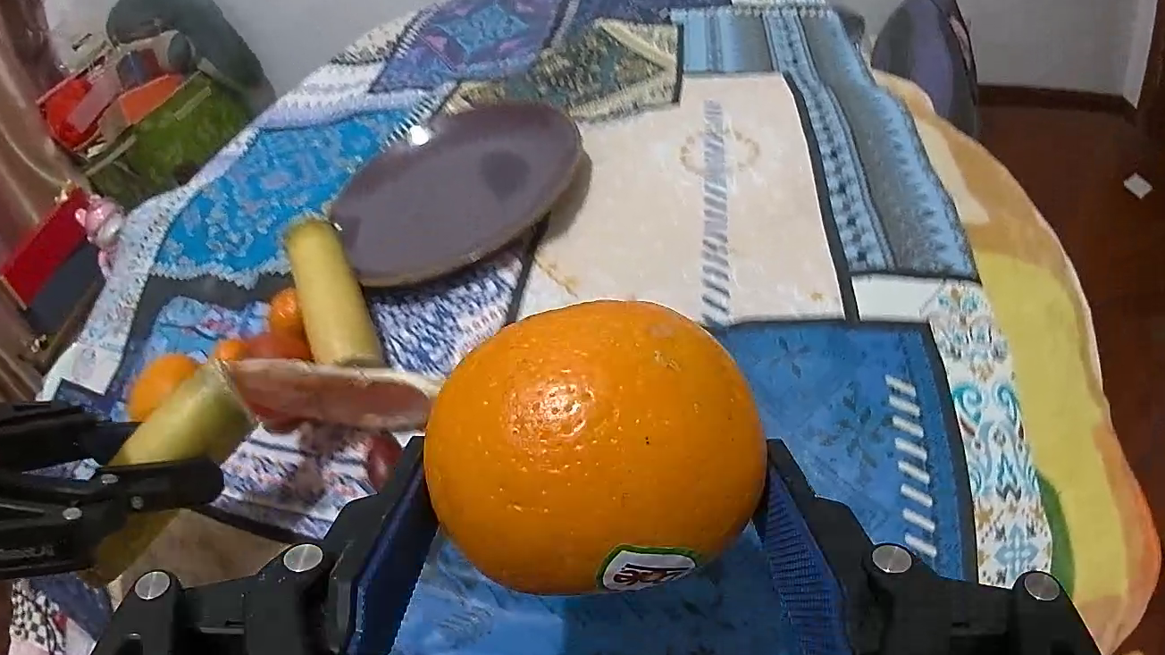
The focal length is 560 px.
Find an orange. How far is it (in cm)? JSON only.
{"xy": [596, 449], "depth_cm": 8.5}
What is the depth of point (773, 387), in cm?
22.6
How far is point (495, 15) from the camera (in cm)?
63.3
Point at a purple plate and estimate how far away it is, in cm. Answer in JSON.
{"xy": [472, 179], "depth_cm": 37.4}
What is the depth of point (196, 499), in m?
0.156
